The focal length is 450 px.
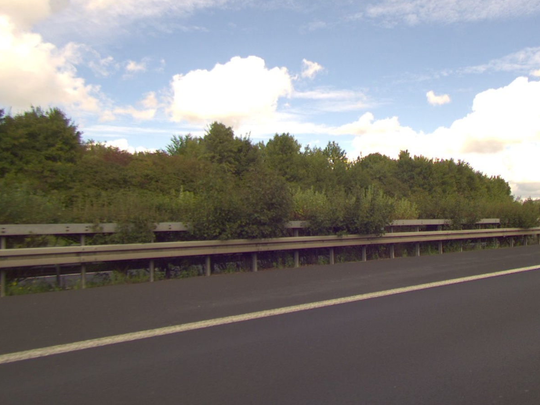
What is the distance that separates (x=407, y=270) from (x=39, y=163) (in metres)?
29.6

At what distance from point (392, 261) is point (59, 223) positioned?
801cm

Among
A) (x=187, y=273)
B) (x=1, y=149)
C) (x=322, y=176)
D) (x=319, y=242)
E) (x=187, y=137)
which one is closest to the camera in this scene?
(x=187, y=273)

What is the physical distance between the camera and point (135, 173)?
35.8 meters

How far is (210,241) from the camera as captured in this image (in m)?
10.5

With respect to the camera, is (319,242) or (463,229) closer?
(319,242)

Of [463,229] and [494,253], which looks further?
[463,229]

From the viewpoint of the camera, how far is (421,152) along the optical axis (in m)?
65.3

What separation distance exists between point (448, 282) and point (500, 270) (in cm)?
249

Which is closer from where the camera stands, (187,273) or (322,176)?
(187,273)

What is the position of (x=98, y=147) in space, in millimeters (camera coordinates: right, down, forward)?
(-13652, -4201, 38081)

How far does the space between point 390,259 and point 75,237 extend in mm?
8057

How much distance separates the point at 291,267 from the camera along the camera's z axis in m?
10.8

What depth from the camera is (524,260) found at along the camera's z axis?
12223 mm

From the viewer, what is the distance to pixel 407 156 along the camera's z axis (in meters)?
67.6

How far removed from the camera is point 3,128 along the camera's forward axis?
32.6 meters

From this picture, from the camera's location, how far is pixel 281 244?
38.0ft

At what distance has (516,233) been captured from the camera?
1829 cm

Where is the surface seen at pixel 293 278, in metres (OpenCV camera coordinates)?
(0.51, 1.50, 9.22)

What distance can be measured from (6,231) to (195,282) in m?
3.41

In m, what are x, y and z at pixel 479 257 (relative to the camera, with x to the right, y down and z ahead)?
(6.42, 1.61, 13.14)

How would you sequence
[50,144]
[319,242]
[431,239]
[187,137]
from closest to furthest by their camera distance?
[319,242] < [431,239] < [50,144] < [187,137]

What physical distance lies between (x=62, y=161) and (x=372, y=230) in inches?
1038
